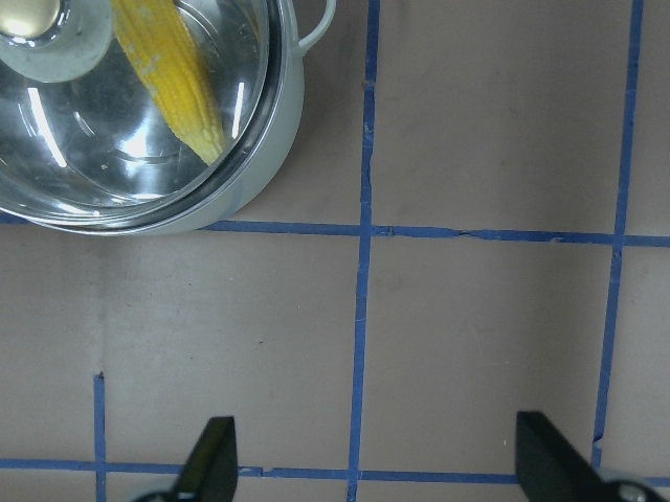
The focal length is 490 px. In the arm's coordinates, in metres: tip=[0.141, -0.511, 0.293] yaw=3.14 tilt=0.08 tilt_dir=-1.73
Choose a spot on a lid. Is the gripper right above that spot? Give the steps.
Lid: pixel (126, 145)
Going straight down, the gripper lands at: (347, 301)
Offset right in the picture ≈ -0.181 m
Offset up in the picture ≈ 0.140 m
Picture right, in the arm's axes = (cos(yaw), sin(yaw)) = (cos(3.14), sin(3.14)) = (-1.000, 0.002)
Picture up, in the arm's axes = (-sin(yaw), cos(yaw)) = (-0.002, -1.000)
Move = offset right * picture right + offset up * picture up = -0.181 * (-1.000, 0.002) + 0.140 * (-0.002, -1.000) = (0.181, -0.140) m
Target = tip + move = (0.141, -0.511) + (0.181, -0.140) = (0.322, -0.651) m
Distance to move = sqrt(0.181^2 + (-0.140)^2) = 0.229 m
Lined up (within 0.02 m)? 0.229 >= 0.02, so no
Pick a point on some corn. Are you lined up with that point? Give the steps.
Corn: pixel (173, 73)
Going straight down, the gripper lands at: (347, 301)
Offset right in the picture ≈ -0.121 m
Offset up in the picture ≈ 0.179 m
Picture right, in the arm's axes = (cos(yaw), sin(yaw)) = (cos(3.14), sin(3.14)) = (-1.000, 0.002)
Picture up, in the arm's axes = (-sin(yaw), cos(yaw)) = (-0.002, -1.000)
Move = offset right * picture right + offset up * picture up = -0.121 * (-1.000, 0.002) + 0.179 * (-0.002, -1.000) = (0.121, -0.179) m
Target = tip + move = (0.141, -0.511) + (0.121, -0.179) = (0.262, -0.690) m
Distance to move = sqrt(0.121^2 + (-0.179)^2) = 0.216 m
Lined up (within 0.02 m)? 0.216 >= 0.02, so no
